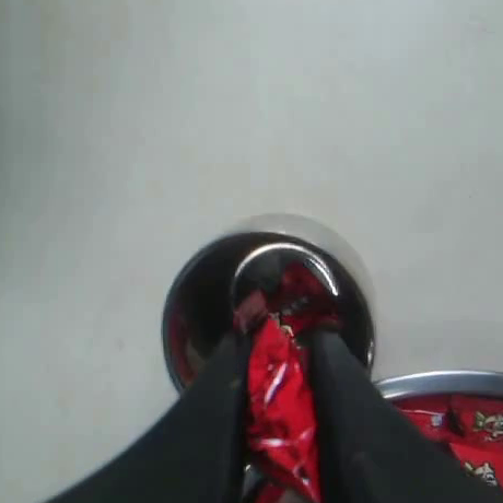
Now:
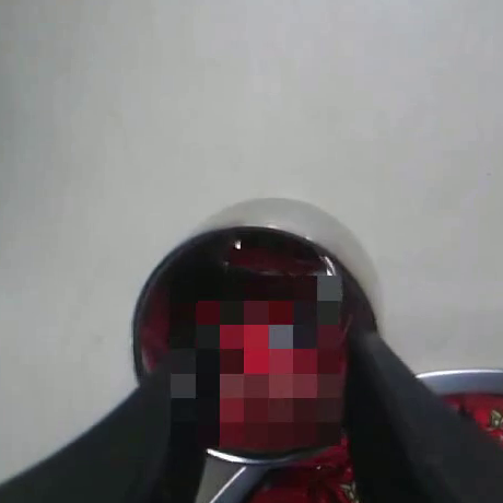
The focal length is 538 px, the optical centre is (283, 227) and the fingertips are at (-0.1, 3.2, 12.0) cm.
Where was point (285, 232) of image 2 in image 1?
[292, 237]
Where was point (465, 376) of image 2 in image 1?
[449, 377]
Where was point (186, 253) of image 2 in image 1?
[207, 256]
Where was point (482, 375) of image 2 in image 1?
[465, 376]
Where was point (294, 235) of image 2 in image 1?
[300, 240]
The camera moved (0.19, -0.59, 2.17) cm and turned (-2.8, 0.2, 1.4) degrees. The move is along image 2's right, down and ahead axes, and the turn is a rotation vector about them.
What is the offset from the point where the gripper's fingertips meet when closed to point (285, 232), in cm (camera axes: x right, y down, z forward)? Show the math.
Same point in image 1: (292, 237)
Lens distortion: small
Corrected for the turn = (292, 237) rotated by (2.8, -0.2, -1.4) degrees = (290, 211)
Parallax in y = 211 - 232 = -21 px
Pixels from centre = 211 - 227 = -16 px
Depth = (focal length · move down - pixels from centre · move ahead) / parallax = (538 · (-0.59) - (-16) · 2.17) / (-21) = (-317.42 - (-34.72)) / (-21) = -282.7 / (-21) = 13.5 cm
Right of the camera = (x - centre x) · depth / focal length = (285 - 283) · 13.5 / 538 = 0.1 cm
Down from the camera = (y - centre y) · depth / focal length = (232 - 227) · 13.5 / 538 = 0.1 cm
From the fingertips = (right, down, depth) - fingertips = (0.1, 0.1, 13.5) - (-0.1, 3.2, 12.0) = (0.2, -3.1, 1.5) cm
Between the fingers? no
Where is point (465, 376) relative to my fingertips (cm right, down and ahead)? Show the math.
Same point in image 1: (449, 377)
Lens distortion: small
Corrected for the turn = (449, 377) rotated by (2.8, -0.2, -1.4) degrees = (448, 345)
Parallax in y = 345 - 376 = -31 px
Pixels from centre = 345 - 227 = 118 px
Depth = (focal length · move down - pixels from centre · move ahead) / parallax = (538 · (-0.59) - 118 · 2.17) / (-31) = (-317.42 - 256.06) / (-31) = -573.48 / (-31) = 18.5 cm
Right of the camera = (x - centre x) · depth / focal length = (465 - 283) · 18.5 / 538 = 6.3 cm
Down from the camera = (y - centre y) · depth / focal length = (376 - 227) · 18.5 / 538 = 5.1 cm
From the fingertips = (right, down, depth) - fingertips = (6.3, 5.1, 18.5) - (-0.1, 3.2, 12.0) = (6.4, 1.9, 6.5) cm
Between the fingers? no
